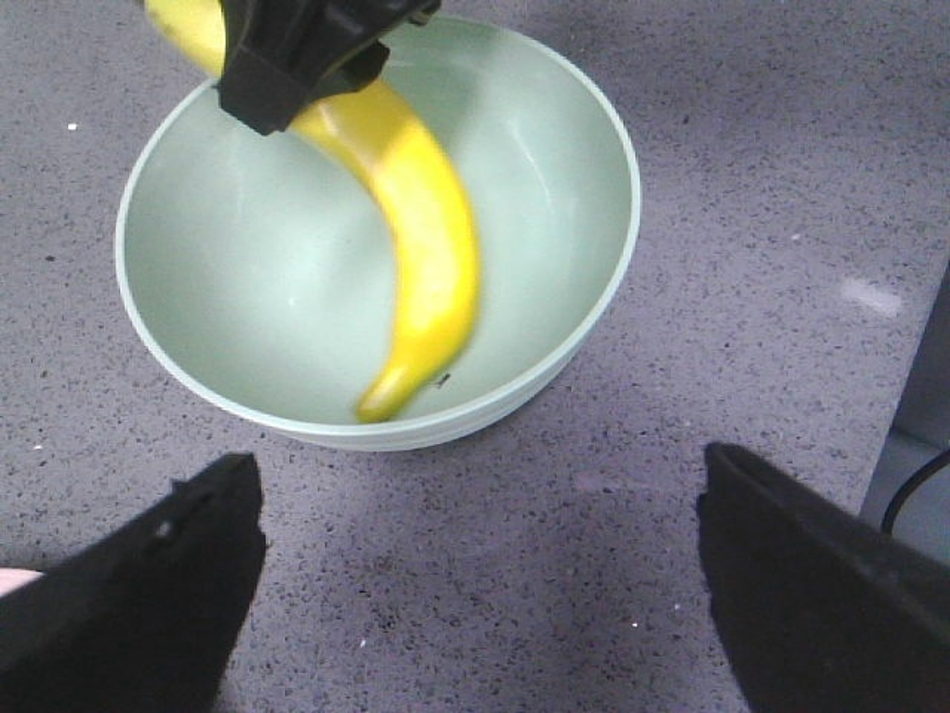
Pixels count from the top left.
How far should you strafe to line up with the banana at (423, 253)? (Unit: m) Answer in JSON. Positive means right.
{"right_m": -0.019}
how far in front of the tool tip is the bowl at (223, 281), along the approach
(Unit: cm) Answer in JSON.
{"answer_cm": 20.1}
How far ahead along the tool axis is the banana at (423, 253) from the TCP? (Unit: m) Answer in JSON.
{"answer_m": 0.199}
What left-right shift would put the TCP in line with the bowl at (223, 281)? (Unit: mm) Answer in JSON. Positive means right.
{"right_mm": -103}
